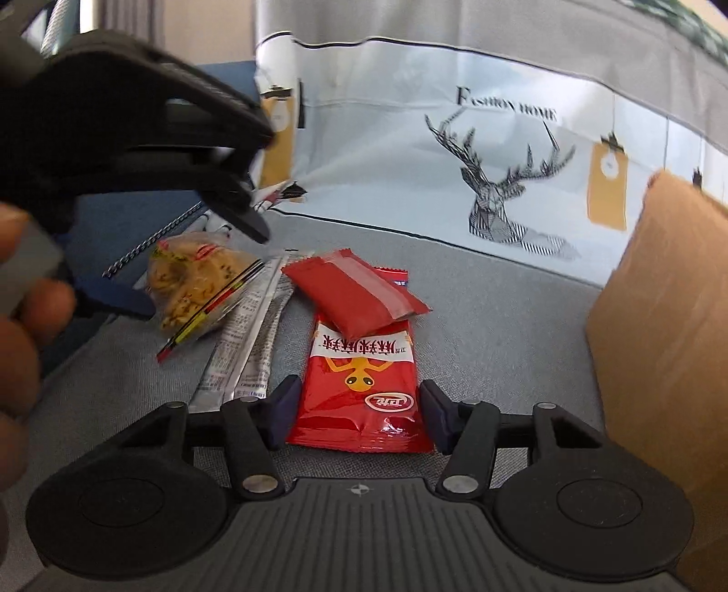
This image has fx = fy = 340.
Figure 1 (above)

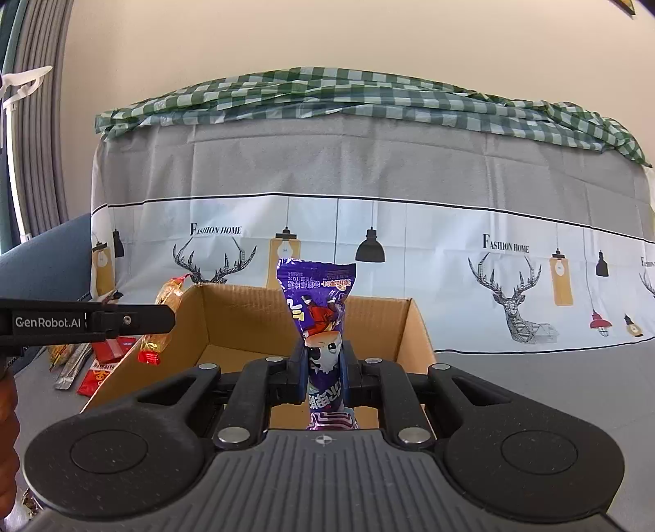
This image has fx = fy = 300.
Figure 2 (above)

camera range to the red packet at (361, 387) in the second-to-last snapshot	6 inches
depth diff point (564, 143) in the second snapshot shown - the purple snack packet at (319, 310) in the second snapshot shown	16 inches
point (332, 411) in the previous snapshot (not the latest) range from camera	6 inches
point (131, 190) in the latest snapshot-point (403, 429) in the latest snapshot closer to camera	point (403, 429) in the latest snapshot
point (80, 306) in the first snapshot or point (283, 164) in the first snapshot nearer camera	point (80, 306) in the first snapshot
